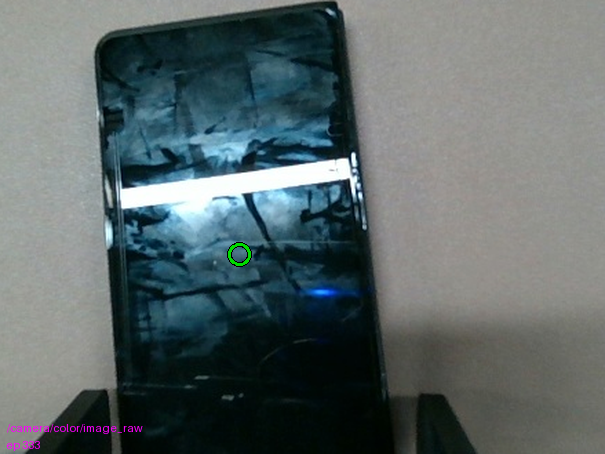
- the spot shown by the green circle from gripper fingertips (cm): 5
